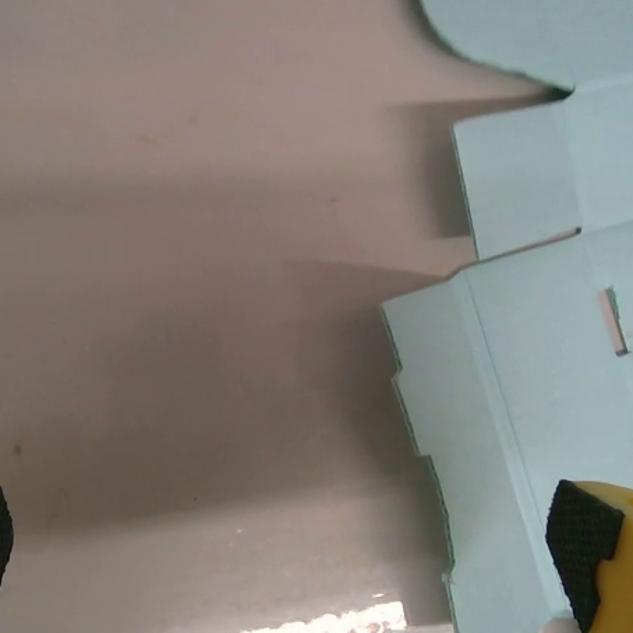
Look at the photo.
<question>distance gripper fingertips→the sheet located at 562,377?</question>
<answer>The sheet located at 562,377 is 10.3 centimetres away.</answer>
